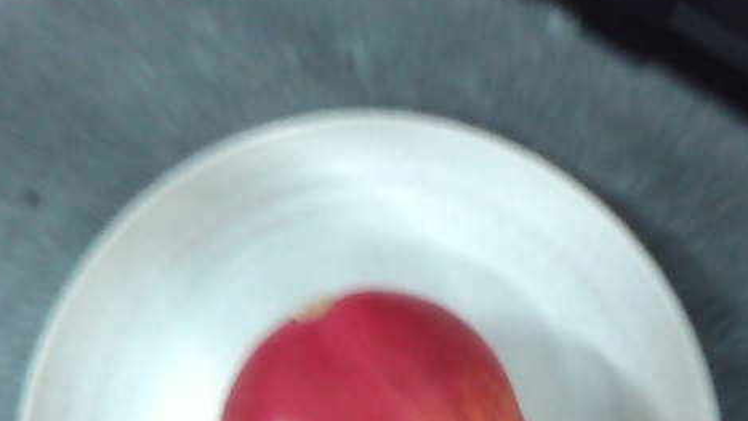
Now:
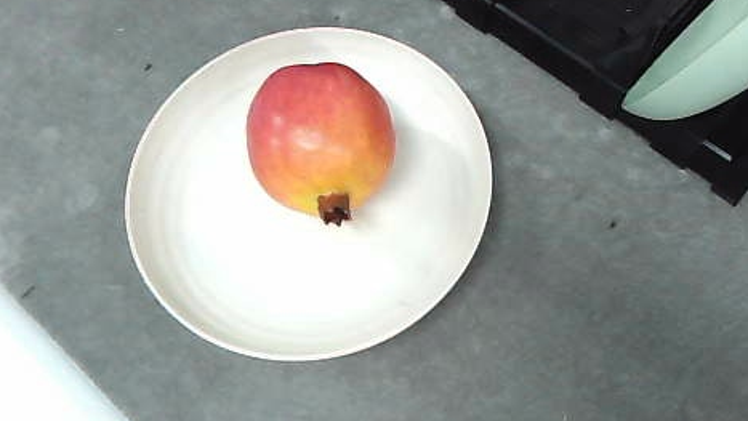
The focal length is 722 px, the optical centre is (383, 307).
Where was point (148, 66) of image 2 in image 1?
[32, 198]
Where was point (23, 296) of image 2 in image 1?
out of view
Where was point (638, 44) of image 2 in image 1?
out of view
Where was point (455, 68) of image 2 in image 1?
[589, 152]
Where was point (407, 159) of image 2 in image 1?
[524, 365]
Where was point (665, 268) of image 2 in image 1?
out of view
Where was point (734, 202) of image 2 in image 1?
out of view
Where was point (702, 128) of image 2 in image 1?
out of view
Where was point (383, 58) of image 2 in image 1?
[455, 168]
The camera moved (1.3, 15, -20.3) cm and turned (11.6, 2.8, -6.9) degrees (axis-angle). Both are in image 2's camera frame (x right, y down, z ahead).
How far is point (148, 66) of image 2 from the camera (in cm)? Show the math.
In image 1: (32, 198)
Lens distortion: small
Corrected for the turn = (32, 198) rotated by (-11.6, -2.8, 6.9) degrees = (0, 300)
Shift in y = 300 - 66 = 234 px
Pixels from centre = 300 - 307 = -7 px
Depth = (focal length × move down - pixels from centre × move ahead) / shift = (722 × 15 - (-7) × (-20.3)) / 234 = (10830 - 142.1) / 234 = 10687.9 / 234 = 45.7 cm
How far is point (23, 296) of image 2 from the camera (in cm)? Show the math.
In image 1: out of view, so can't triangulate
Estimated depth ≈ 41.5 cm
